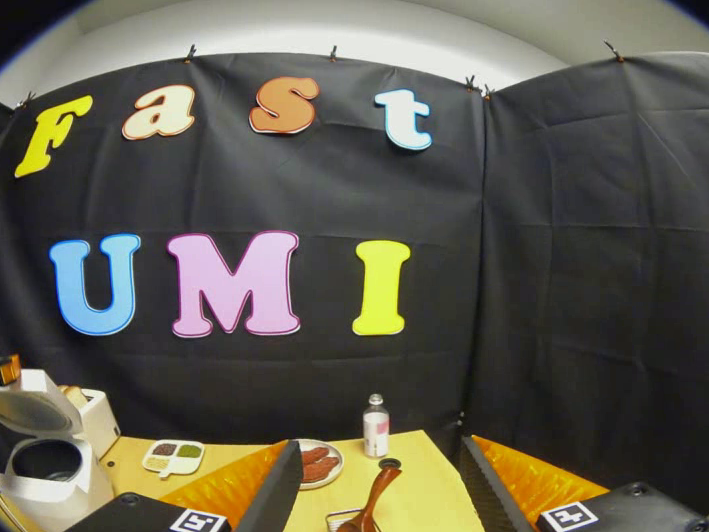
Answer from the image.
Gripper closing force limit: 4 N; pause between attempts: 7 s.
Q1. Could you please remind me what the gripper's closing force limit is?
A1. 4 N

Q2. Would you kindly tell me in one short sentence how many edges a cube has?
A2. A cube has twelve edges.

Q3. Quick one: point 354,158 or the spot at 368,512, which is farther out from the camera?
A3. point 354,158

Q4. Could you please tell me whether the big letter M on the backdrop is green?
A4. No, it's pink-purple.

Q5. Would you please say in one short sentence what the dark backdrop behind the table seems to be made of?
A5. It seems to be made of fabric.

Q6. Let me know the depth of the small bottle at 375,424. Use centimeters. Digits only.
A6. 62.4

Q7. In this picture, how far from the camera is the divided dish at 174,453, in centimeters? Digits only.
A7. 58.1

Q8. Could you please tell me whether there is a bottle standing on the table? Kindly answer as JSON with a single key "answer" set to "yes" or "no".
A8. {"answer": "yes"}

